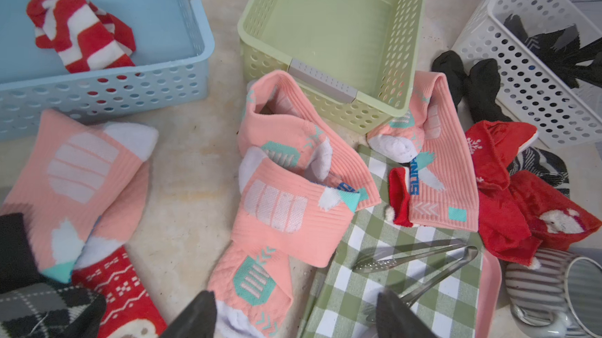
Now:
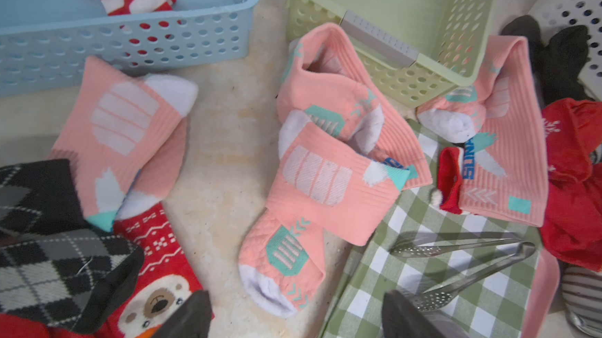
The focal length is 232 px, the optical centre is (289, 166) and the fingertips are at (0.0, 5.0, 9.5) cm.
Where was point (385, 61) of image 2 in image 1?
[332, 97]
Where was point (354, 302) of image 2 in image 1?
[322, 323]
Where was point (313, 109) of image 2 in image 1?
[269, 145]
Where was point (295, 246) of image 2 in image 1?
[262, 275]
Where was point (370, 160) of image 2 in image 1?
[324, 187]
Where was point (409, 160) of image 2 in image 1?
[360, 183]
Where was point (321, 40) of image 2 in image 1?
[272, 83]
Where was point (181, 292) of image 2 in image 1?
[147, 336]
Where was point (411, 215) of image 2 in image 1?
[369, 232]
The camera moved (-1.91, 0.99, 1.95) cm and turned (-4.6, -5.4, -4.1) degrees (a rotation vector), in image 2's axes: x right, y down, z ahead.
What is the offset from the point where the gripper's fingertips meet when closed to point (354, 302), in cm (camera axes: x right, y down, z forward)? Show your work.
Match in image 1: (322, 323)
Lens distortion: small
Corrected for the turn = (322, 323) rotated by (4.6, 5.4, 4.1) degrees = (332, 302)
Shift in x = 332 - 354 = -22 px
Pixels from centre = 332 - 289 = 43 px
Depth = (focal length * move right - pixels from centre * move ahead) / shift = (232 * (-1.91) - 43 * 1.95) / (-22) = (-443.12 - 83.85) / (-22) = -526.97 / (-22) = 24.0 cm
Right of the camera ~ 6.7 cm
Down from the camera ~ 13.1 cm
Offset = (right, down, depth) - fingertips = (6.7, 13.1, 24.0) - (0.0, 5.0, 9.5) = (6.7, 8.1, 14.5) cm
Would the fingertips close on that exact spot? no
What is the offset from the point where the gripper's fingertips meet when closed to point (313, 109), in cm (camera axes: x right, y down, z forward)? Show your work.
Match in image 1: (269, 145)
Lens distortion: small
Corrected for the turn = (269, 145) rotated by (4.6, 5.4, 4.1) degrees = (293, 126)
Shift in x = 293 - 313 = -20 px
Pixels from centre = 293 - 289 = 4 px
Depth = (focal length * move right - pixels from centre * move ahead) / shift = (232 * (-1.91) - 4 * 1.95) / (-20) = (-443.12 - 7.8) / (-20) = -450.92 / (-20) = 22.5 cm
Right of the camera ~ 2.3 cm
Down from the camera ~ -5.3 cm
Offset = (right, down, depth) - fingertips = (2.3, -5.3, 22.5) - (0.0, 5.0, 9.5) = (2.3, -10.3, 13.0) cm
Would the fingertips close on that exact spot? no
